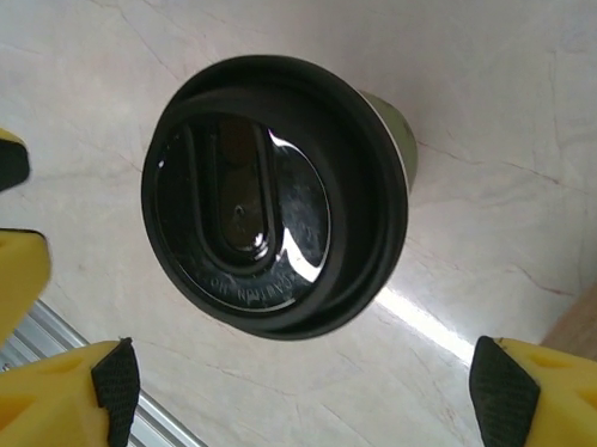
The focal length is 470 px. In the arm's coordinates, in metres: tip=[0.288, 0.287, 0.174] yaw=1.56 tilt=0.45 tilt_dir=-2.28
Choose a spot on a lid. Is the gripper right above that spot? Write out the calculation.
Lid: at (273, 212)
Spot straight below the gripper: (351, 291)
Error right in the image: about -0.021 m
Error up in the image: about 0.022 m
Image right, in the arm's axes = (cos(yaw), sin(yaw)) = (cos(1.56), sin(1.56)) = (0.011, 1.000)
Image up, in the arm's axes = (-sin(yaw), cos(yaw)) = (-1.000, 0.011)
Move = error right * image right + error up * image up = -0.021 * (0.011, 1.000) + 0.022 * (-1.000, 0.011) = (-0.022, -0.021) m
New position = tip + move = (0.288, 0.287) + (-0.022, -0.021) = (0.266, 0.266) m
Length of the move = sqrt((-0.022)^2 + (-0.021)^2) = 0.030 m
Lined up (within 0.02 m)? 0.030 >= 0.02, so no
